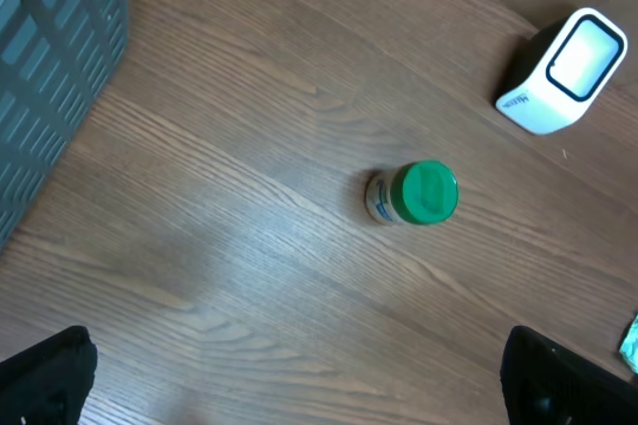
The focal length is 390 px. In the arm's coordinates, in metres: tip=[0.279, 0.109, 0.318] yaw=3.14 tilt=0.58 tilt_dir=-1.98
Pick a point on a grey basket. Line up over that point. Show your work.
Grey basket: pixel (10, 60)
Going straight down, the gripper lands at: (202, 265)
Gap right in the image ≈ -0.109 m
Gap up in the image ≈ 0.116 m
Image right, in the arm's axes = (cos(yaw), sin(yaw)) = (cos(3.14), sin(3.14)) = (-1.000, 0.002)
Image up, in the arm's axes = (-sin(yaw), cos(yaw)) = (-0.002, -1.000)
Move = gap right × image right + gap up × image up = -0.109 × (-1.000, 0.002) + 0.116 × (-0.002, -1.000) = (0.109, -0.116) m
Target = tip + move = (0.279, 0.109) + (0.109, -0.116) = (0.388, -0.007) m
Length of the move = √(0.109² + (-0.116)²) = 0.159 m
Already lined up (within 0.02 m)? 0.159 ≥ 0.02, so no
